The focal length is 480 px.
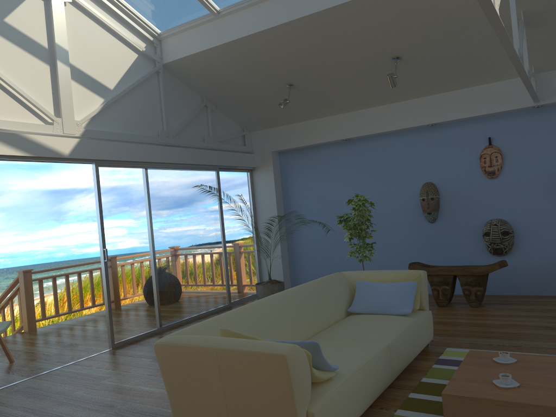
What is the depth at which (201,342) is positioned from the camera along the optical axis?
2503 millimetres

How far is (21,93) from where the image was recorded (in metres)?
4.44

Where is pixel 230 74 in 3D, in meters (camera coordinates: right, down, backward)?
(-0.60, -1.69, -6.08)

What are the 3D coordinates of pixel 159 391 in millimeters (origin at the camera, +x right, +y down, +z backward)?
(-898, 1394, -3662)

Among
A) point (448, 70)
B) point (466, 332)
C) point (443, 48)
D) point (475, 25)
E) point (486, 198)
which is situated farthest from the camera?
point (486, 198)

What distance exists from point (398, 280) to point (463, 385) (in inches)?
57.6

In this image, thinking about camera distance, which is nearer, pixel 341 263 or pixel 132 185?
pixel 132 185

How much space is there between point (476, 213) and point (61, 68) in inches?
198

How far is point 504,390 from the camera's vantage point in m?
2.59

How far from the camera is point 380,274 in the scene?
4347 mm

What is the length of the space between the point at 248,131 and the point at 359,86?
2.10 m

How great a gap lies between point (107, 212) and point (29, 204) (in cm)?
664

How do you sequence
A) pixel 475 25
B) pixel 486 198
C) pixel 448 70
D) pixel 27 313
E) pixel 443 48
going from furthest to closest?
pixel 27 313, pixel 486 198, pixel 448 70, pixel 443 48, pixel 475 25

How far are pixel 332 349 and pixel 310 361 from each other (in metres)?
0.74

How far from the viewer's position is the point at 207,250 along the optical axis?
6.49m

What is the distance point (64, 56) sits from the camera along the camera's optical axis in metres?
4.84

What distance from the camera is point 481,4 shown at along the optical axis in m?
2.45

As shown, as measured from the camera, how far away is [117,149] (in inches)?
207

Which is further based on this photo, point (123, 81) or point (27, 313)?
point (27, 313)

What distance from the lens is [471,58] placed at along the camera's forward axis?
5.30 meters

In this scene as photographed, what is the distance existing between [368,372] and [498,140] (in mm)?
4100

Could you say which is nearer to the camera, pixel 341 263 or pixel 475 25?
pixel 475 25

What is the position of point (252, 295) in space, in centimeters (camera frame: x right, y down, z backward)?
(-39, 133, -732)
